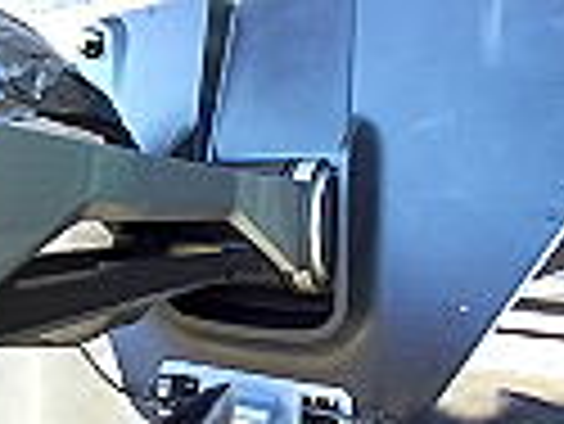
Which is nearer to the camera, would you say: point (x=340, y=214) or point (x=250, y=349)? Point (x=340, y=214).
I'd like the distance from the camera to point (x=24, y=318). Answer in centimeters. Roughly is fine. About 15 cm.
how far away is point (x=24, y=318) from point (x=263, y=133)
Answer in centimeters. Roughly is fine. About 38 cm.
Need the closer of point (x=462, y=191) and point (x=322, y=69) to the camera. Point (x=462, y=191).
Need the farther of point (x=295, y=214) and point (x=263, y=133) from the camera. Point (x=263, y=133).
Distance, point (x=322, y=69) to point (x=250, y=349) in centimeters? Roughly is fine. About 32 cm.
